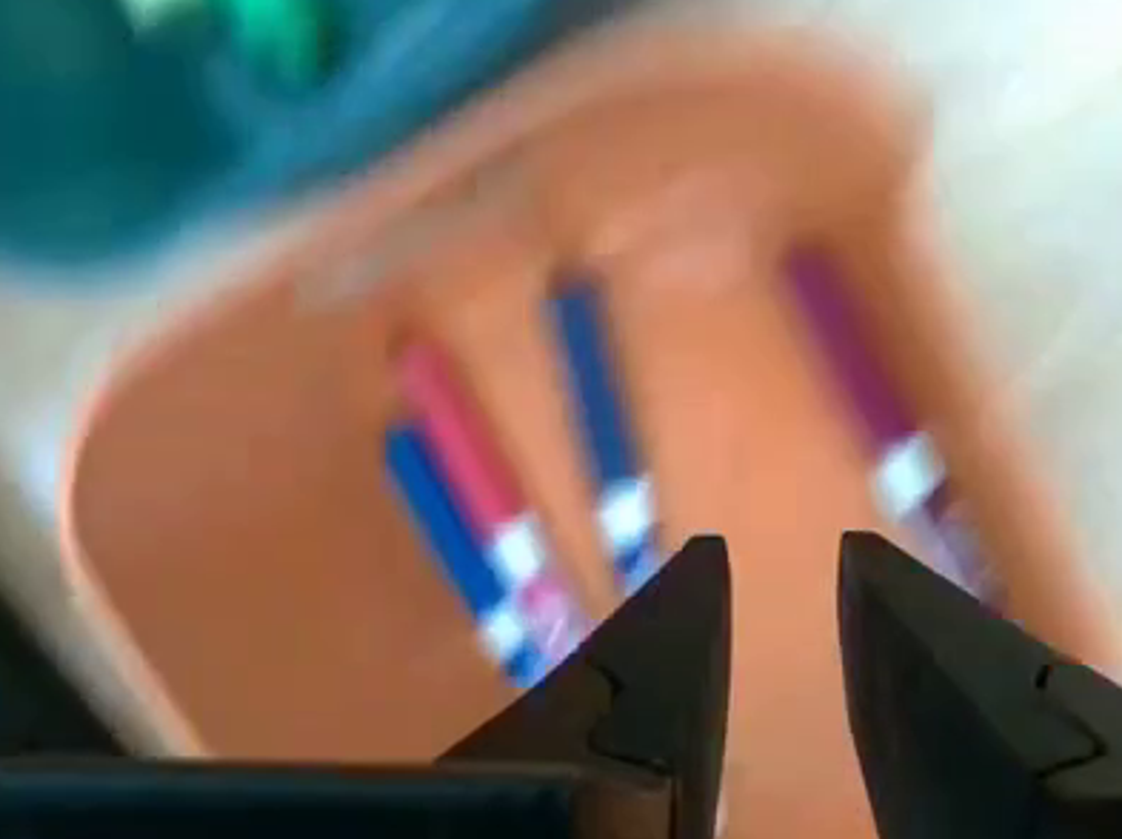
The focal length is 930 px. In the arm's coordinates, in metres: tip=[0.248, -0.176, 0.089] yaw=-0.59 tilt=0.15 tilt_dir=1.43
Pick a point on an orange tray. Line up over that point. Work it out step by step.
Orange tray: at (264, 546)
Going straight down, the gripper lands at: (744, 403)
Error right in the picture ≈ -0.096 m
Error up in the picture ≈ -0.025 m
Picture right, in the arm's axes = (cos(yaw), sin(yaw)) = (cos(-0.59), sin(-0.59)) = (0.831, -0.556)
Picture up, in the arm's axes = (-sin(yaw), cos(yaw)) = (0.556, 0.831)
Move = error right · picture right + error up · picture up = -0.096 · (0.831, -0.556) + (-0.025) · (0.556, 0.831) = (-0.094, 0.033) m
Target = tip + move = (0.248, -0.176) + (-0.094, 0.033) = (0.154, -0.143) m
Distance to move = √((-0.094)² + 0.033²) = 0.100 m
Lined up before the move (within 0.02 m)? 0.100 ≥ 0.02, so no
